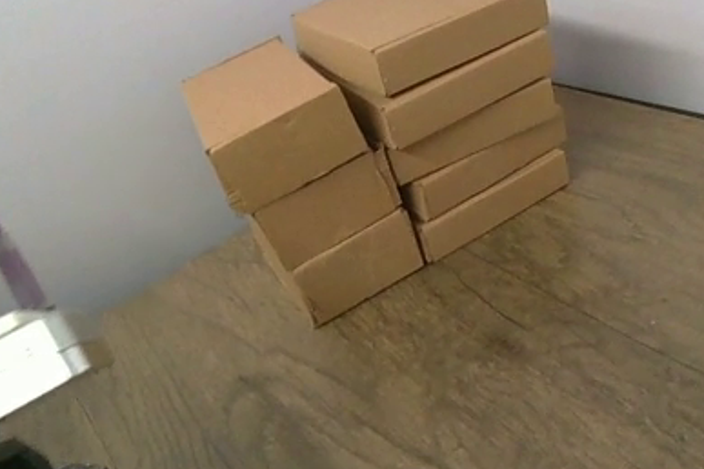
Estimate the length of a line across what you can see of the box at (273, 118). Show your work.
Real size ~ 8.9 cm
Opposite edges: (206, 152), (335, 87)
Size in pixels = sqrt((335 - 206)**2 + (152 - 87)**2) = 144 px
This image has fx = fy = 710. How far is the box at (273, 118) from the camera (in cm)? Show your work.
Distance = focal length * real size / size in pixels = 710 * 8.9 / 144 = 43.9 cm
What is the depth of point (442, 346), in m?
0.465
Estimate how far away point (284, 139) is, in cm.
45.2
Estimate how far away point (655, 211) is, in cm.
51.3
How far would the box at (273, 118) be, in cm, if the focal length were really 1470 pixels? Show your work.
Distance = focal length * real size / size in pixels = 1470 * 8.9 / 144 = 90.9 cm
